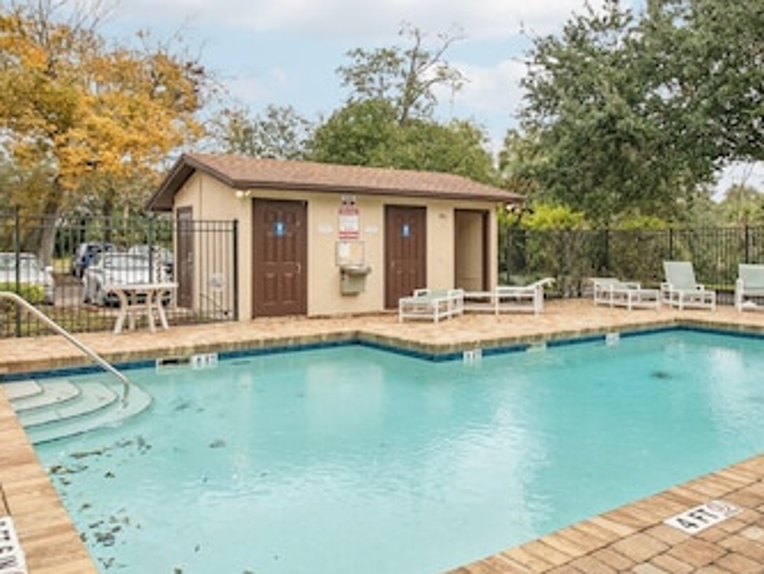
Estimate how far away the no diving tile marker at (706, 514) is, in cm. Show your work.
Edge pixels: (674, 528), (733, 504)
Physical span parallel to the image plane: about 30.8 cm
Span in the image = sqrt((733 - 674)^2 + (528 - 504)^2) = 64 px
Focal length: about 720 px
Distance = focal length * physical span / span in the image = 720 * 30.8 / 64 = 346.5 cm
